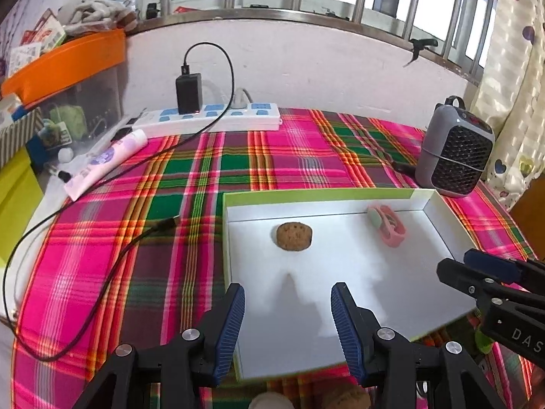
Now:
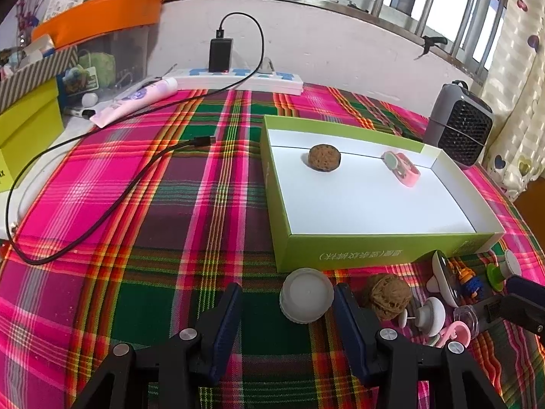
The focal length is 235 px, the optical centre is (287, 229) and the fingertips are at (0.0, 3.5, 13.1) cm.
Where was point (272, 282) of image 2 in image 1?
[238, 392]
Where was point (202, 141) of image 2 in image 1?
[166, 225]
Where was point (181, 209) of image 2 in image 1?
[151, 315]
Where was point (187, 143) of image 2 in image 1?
[151, 231]
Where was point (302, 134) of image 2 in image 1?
[269, 206]
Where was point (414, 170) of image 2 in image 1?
[400, 230]
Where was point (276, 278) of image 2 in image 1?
[242, 389]
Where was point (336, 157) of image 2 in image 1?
[305, 238]
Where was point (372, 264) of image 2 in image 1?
[336, 368]
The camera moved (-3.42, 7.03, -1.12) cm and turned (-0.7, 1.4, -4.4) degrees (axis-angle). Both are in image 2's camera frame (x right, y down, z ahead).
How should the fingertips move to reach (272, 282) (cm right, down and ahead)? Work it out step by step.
Match in image 1: (238, 392)
Lens distortion: too large to triangulate
Depth ≈ 13.6 cm
Right of the camera = (x - centre x) * depth / focal length = (272 - 287) * 13.6 / 235 = -0.9 cm
Down from the camera = (y - centre y) * depth / focal length = (282 - 229) * 13.6 / 235 = 3.1 cm
From the fingertips = (right, down, depth) - fingertips = (-0.9, 3.1, 13.6) - (0.0, 3.5, 13.1) = (-0.9, -0.4, 0.5) cm
Between the fingers? maybe
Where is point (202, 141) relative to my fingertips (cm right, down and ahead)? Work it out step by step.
Match in image 1: (166, 225)
Lens distortion: too large to triangulate
Depth ≈ 20.7 cm
Right of the camera ≈ -8.2 cm
Down from the camera ≈ -8.6 cm
From the fingertips = (right, down, depth) - fingertips = (-8.2, -8.6, 20.7) - (0.0, 3.5, 13.1) = (-8.2, -12.1, 7.6) cm
Between the fingers? no
